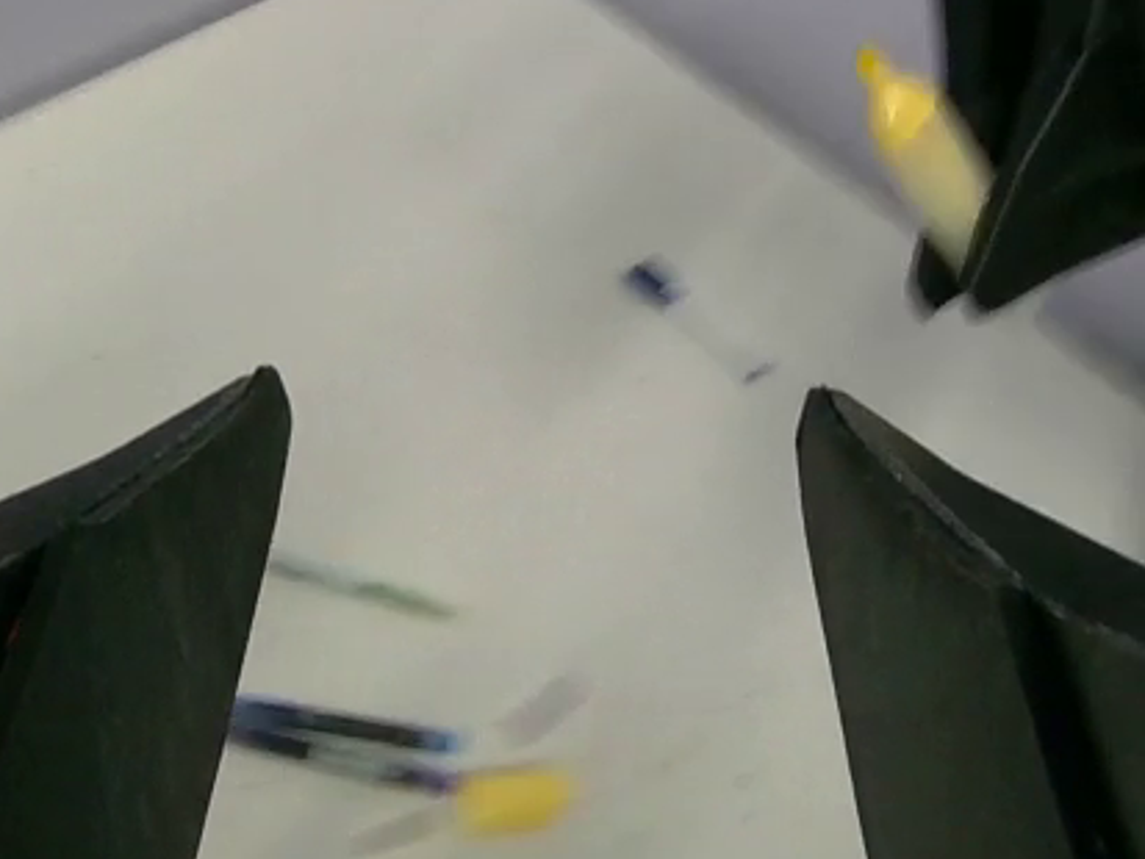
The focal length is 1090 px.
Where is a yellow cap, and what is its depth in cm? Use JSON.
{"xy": [519, 799], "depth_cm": 45.7}
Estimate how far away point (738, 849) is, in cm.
47.3
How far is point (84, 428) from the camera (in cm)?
49.7
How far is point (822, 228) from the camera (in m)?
0.754
